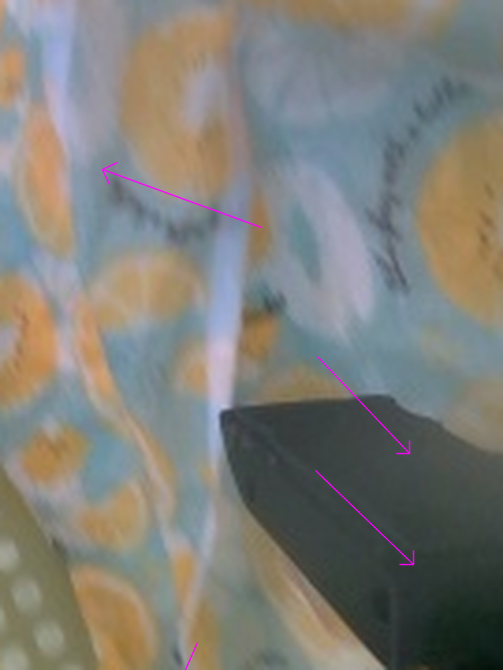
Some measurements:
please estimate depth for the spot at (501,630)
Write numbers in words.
Seven centimetres

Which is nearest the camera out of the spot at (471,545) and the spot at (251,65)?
The spot at (471,545)

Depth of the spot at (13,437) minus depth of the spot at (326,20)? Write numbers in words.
Eleven centimetres

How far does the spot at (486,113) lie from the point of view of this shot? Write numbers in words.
Seventeen centimetres

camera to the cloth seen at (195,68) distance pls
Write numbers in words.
Twenty-two centimetres

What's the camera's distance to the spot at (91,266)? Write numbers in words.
Twenty-six centimetres

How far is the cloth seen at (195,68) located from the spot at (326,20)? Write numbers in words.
Five centimetres

